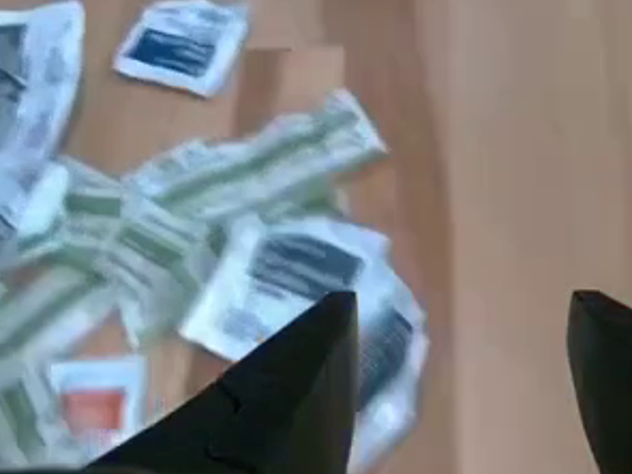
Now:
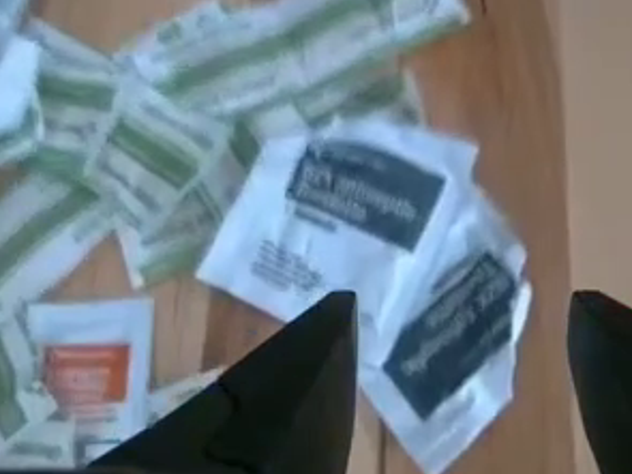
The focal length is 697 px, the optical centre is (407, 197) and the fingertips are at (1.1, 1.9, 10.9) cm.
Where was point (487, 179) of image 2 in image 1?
[396, 261]
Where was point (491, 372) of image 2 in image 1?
[400, 400]
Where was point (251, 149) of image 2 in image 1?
[223, 243]
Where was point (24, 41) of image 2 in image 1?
[58, 167]
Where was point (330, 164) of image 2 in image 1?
[281, 251]
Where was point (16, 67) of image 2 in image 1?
[50, 186]
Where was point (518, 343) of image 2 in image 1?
[419, 379]
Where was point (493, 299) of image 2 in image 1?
[399, 345]
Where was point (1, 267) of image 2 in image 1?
[28, 334]
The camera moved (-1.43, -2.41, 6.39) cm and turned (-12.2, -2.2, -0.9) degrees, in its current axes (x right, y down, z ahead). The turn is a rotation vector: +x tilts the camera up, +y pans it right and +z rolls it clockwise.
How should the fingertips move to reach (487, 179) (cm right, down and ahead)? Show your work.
Match in image 1: (396, 261)
Lens distortion: small
With the camera's turn undone = (396, 261) rotated by (12.2, 2.2, 0.9) degrees = (423, 112)
Disparity in y = 112 - 179 = -67 px
Pixels from centre = 112 - 197 = -85 px
Depth = (focal length * move down - pixels from centre * move ahead) / disparity = (697 * (-2.41) - (-85) * 6.39) / (-67) = (-1679.77 - (-543.15)) / (-67) = -1136.62 / (-67) = 17.0 cm
Right of the camera = (x - centre x) * depth / focal length = (487 - 407) * 17.0 / 697 = 2.0 cm
Down from the camera = (y - centre y) * depth / focal length = (179 - 197) * 17.0 / 697 = -0.4 cm
Offset = (right, down, depth) - fingertips = (2.0, -0.4, 17.0) - (1.1, 1.9, 10.9) = (0.9, -2.3, 6.1) cm
Between the fingers? no
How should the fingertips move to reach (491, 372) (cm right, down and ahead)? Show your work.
Match in image 1: (400, 400)
Lens distortion: small
With the camera's turn undone = (400, 400) rotated by (12.2, 2.2, 0.9) degrees = (425, 246)
Disparity in y = 246 - 372 = -126 px
Pixels from centre = 246 - 197 = 49 px
Depth = (focal length * move down - pixels from centre * move ahead) / disparity = (697 * (-2.41) - 49 * 6.39) / (-126) = (-1679.77 - 313.11) / (-126) = -1992.88 / (-126) = 15.8 cm
Right of the camera = (x - centre x) * depth / focal length = (491 - 407) * 15.8 / 697 = 1.9 cm
Down from the camera = (y - centre y) * depth / focal length = (372 - 197) * 15.8 / 697 = 4.0 cm
Offset = (right, down, depth) - fingertips = (1.9, 4.0, 15.8) - (1.1, 1.9, 10.9) = (0.8, 2.1, 4.9) cm
Between the fingers? no
